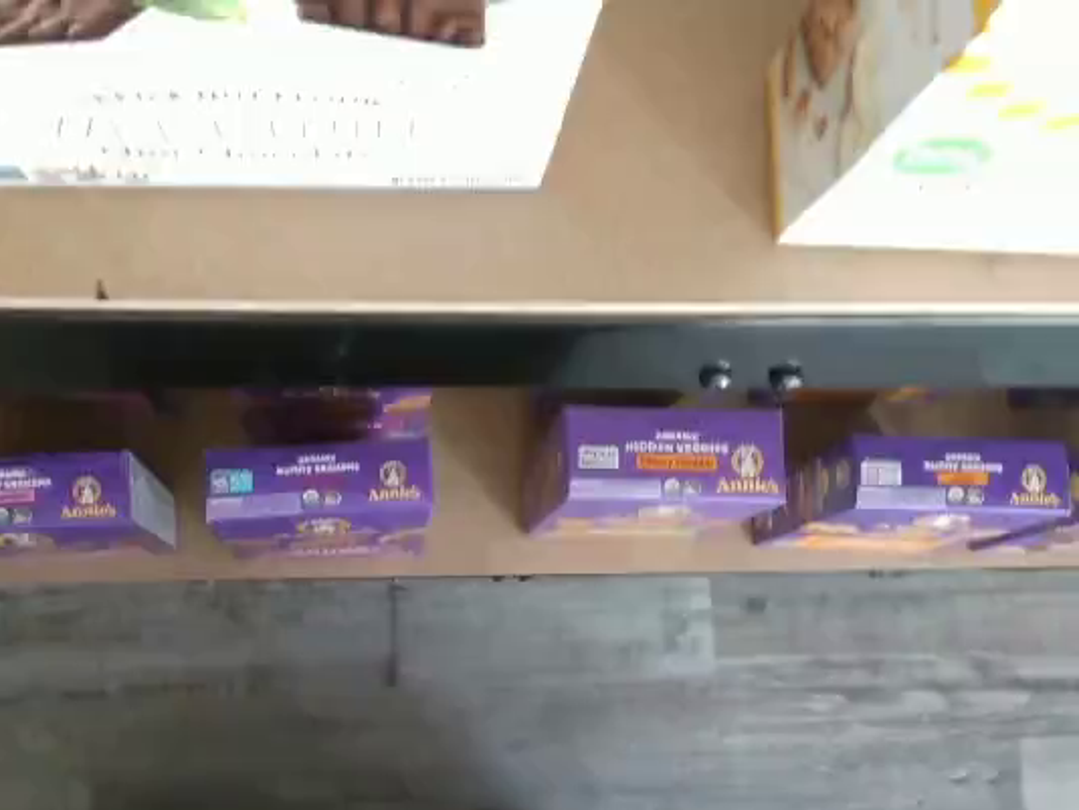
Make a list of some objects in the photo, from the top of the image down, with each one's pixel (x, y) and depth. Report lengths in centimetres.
1. white and yellow box: [896, 124], 23.5 cm
2. purple snack box: [302, 415], 85.1 cm
3. purple snack box: [599, 469], 75.4 cm
4. purple snack box: [869, 491], 77.3 cm
5. purple snack box: [368, 497], 74.5 cm

